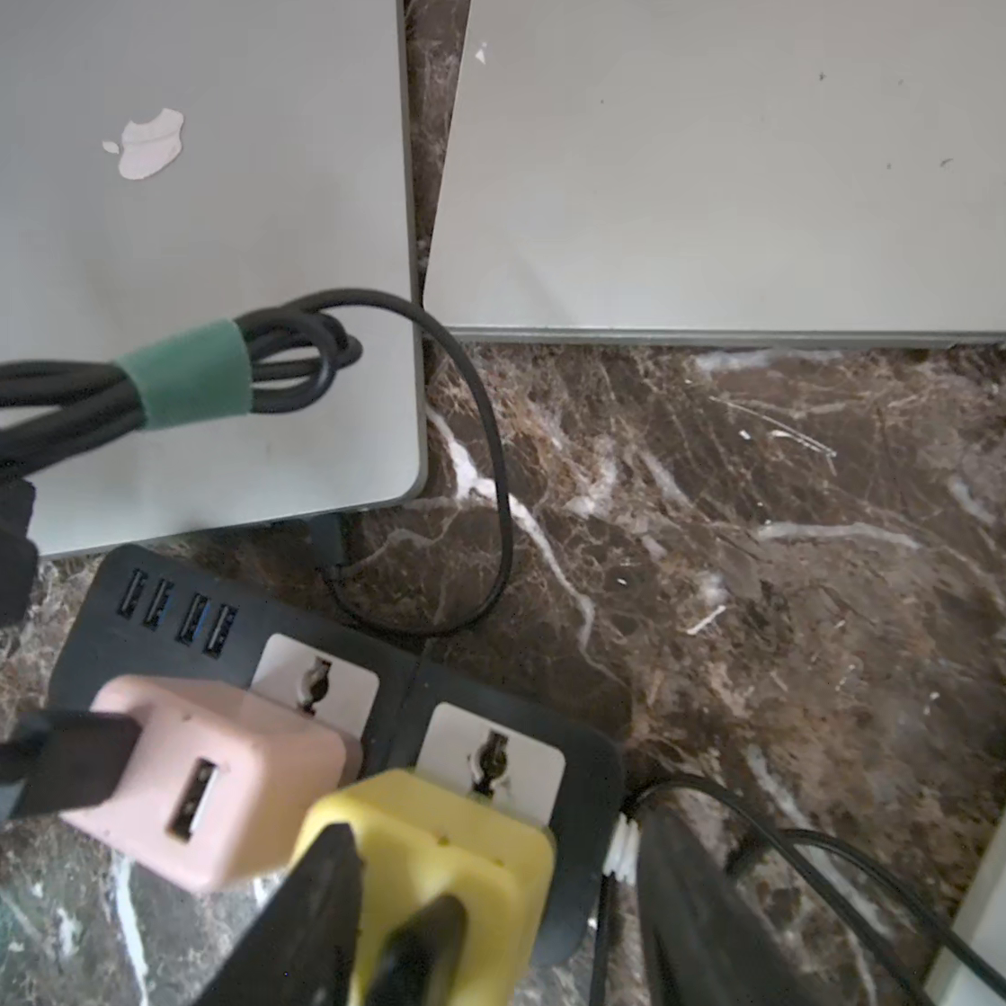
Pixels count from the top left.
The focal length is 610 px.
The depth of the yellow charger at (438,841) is 10.2 centimeters.
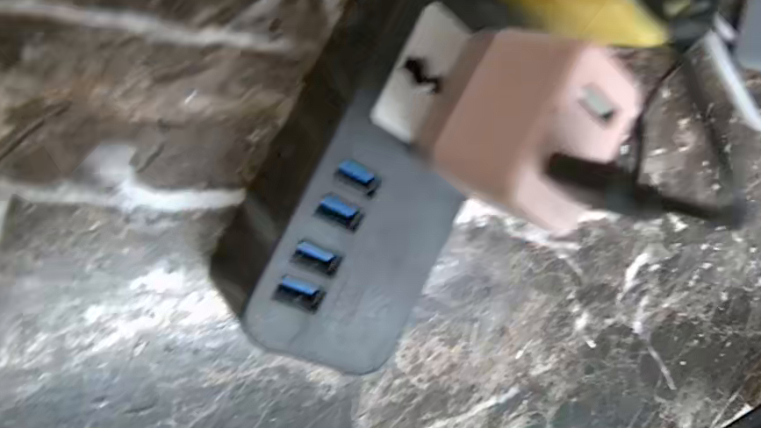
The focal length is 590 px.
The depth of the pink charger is 13.1 centimeters.
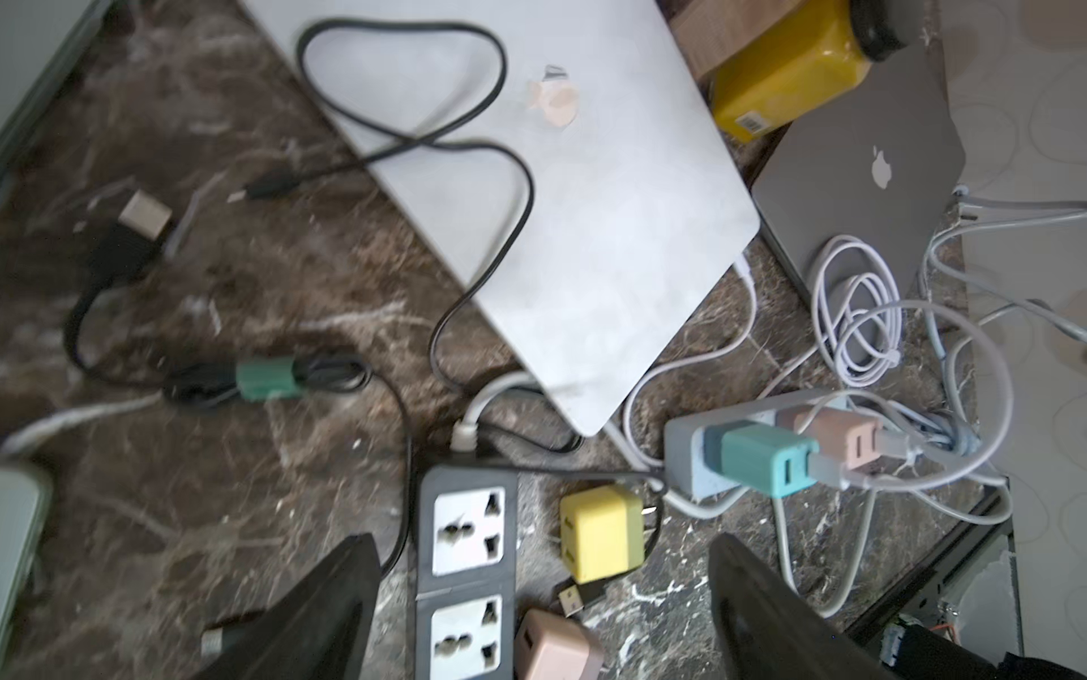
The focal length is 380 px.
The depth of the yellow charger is 21.6 centimeters.
